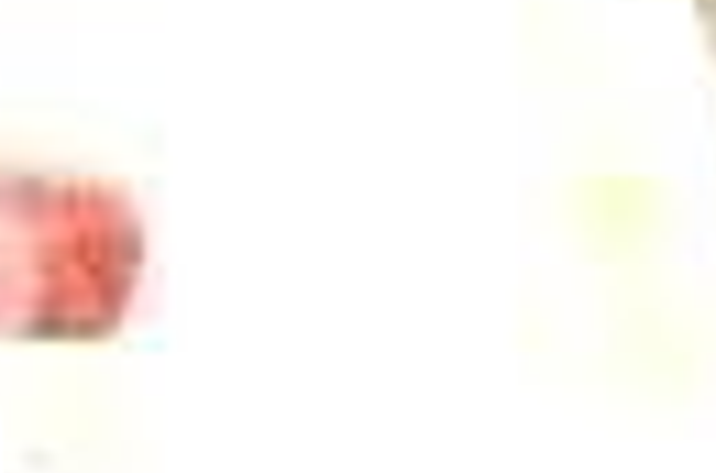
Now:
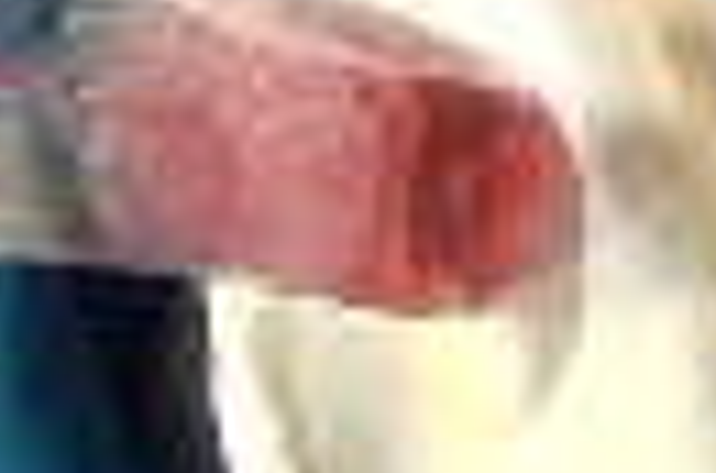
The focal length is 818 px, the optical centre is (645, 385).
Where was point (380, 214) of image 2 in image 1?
[38, 302]
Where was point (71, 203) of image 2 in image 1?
out of view
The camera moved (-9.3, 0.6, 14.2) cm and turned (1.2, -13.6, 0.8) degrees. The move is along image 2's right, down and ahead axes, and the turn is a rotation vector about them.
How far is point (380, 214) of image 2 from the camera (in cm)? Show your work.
Match in image 1: (38, 302)
Lens distortion: too large to triangulate
Depth ≈ 11.3 cm
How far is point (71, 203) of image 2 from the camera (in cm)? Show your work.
Match in image 1: out of view, so can't triangulate
Depth ≈ 8.0 cm
